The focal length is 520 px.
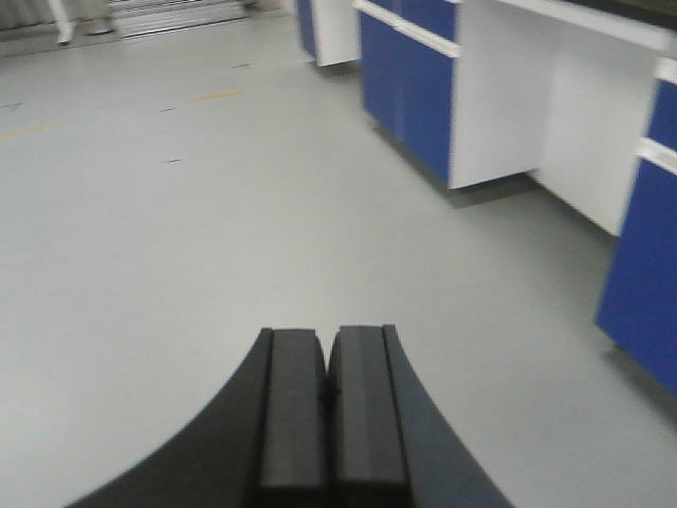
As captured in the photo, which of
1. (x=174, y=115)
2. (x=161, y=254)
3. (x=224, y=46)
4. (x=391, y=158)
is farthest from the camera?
(x=224, y=46)

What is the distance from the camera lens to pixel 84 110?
2764mm

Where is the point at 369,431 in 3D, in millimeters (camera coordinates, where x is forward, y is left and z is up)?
(89, -7, -34)

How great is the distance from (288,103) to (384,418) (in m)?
2.65

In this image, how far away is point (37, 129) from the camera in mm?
2601

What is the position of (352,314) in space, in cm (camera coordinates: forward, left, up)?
(138.6, -7.0, -22.6)

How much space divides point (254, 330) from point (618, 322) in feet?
2.77

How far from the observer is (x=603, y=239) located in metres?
1.56

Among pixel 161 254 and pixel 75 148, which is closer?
pixel 161 254

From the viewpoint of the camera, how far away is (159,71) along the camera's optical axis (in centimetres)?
322.5

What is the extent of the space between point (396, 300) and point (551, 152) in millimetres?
749

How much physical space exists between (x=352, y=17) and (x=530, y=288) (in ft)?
5.95

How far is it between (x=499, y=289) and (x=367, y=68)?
1.12 m

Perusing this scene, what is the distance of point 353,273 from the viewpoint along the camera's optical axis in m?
1.52

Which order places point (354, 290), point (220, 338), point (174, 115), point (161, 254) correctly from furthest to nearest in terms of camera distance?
point (174, 115)
point (161, 254)
point (354, 290)
point (220, 338)

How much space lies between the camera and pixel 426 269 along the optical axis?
1.51 m

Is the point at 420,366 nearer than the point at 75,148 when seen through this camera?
Yes

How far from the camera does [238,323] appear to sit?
1.39 metres

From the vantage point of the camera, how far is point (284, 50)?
11.112ft

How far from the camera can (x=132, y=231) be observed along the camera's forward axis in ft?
5.87

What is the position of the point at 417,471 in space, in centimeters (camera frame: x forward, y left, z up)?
(7.9, -1.4, -3.6)

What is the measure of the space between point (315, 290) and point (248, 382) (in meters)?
1.38

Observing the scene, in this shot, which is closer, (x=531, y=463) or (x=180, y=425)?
(x=531, y=463)
